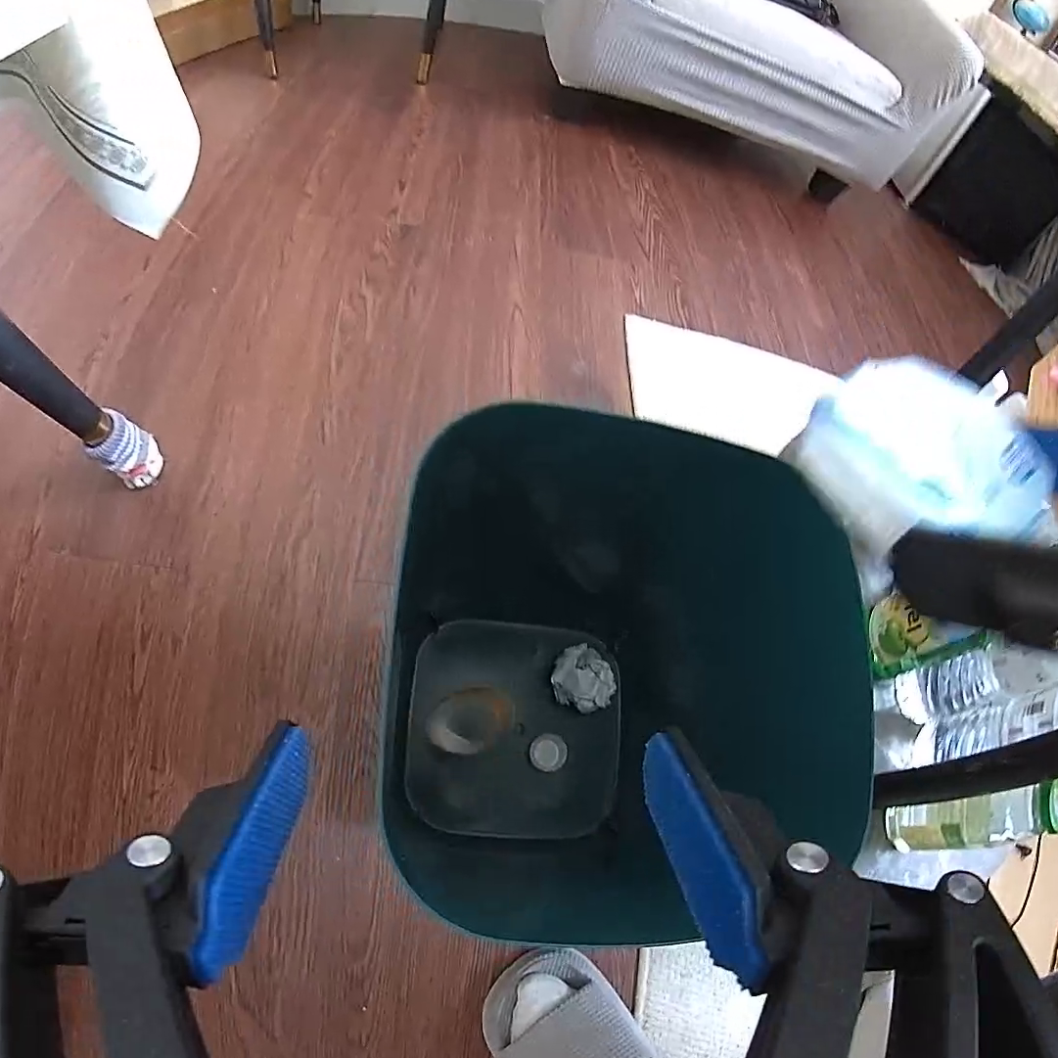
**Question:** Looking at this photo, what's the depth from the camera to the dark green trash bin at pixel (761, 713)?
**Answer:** Its depth is about 32cm.

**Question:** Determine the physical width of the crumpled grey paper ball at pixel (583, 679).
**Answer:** About 6cm across.

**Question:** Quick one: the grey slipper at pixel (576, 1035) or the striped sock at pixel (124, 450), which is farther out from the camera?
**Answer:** Looks like the striped sock.

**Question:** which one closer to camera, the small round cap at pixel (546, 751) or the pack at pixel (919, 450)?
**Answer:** The pack is the nearer one.

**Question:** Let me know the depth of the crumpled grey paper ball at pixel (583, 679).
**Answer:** Close to 47cm.

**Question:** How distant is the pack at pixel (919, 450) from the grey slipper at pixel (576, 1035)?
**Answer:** About 46cm.

